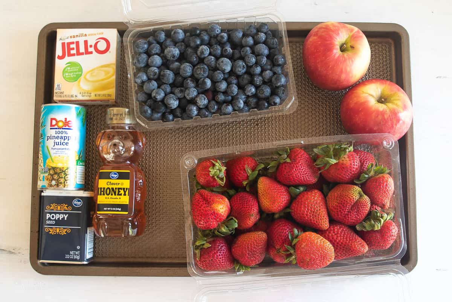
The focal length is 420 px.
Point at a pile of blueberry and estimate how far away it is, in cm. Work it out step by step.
Pixel: (208, 72)
Edges: (135, 79), (283, 65)
Span in pixels = √((283 − 135)² + (79 − 65)²) = 149 px
True span ≈ 16.2 cm
Distance = focal length × true span ÷ span in pixels = 420 × 16.2 ÷ 149 = 45.7 cm
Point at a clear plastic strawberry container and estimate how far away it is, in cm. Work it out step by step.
Pixel: (265, 153)
Edges: (184, 206), (402, 208)
Span in pixels = √((402 − 184)² + (208 − 206)²) = 218 px
True span ≈ 23.1 cm
Distance = focal length × true span ÷ span in pixels = 420 × 23.1 ÷ 218 = 44.5 cm
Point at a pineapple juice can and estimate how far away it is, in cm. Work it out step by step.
Pixel: (61, 147)
Edges: (60, 188), (63, 104)
Span in pixels = √((63 − 60)² + (188 − 104)²) = 84 px
True span ≈ 9.3 cm
Distance = focal length × true span ÷ span in pixels = 420 × 9.3 ÷ 84 = 46.5 cm
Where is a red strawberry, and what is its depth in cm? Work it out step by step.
Pixel: (295, 168)
Edges: (272, 161), (318, 176)
Span in pixels = √((318 − 272)² + (176 − 161)²) = 48 px
True span ≈ 4.9 cm
Distance = focal length × true span ÷ span in pixels = 420 × 4.9 ÷ 48 = 42.9 cm
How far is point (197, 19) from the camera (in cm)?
48.3
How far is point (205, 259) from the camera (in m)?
0.42
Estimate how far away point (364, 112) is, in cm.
46.1
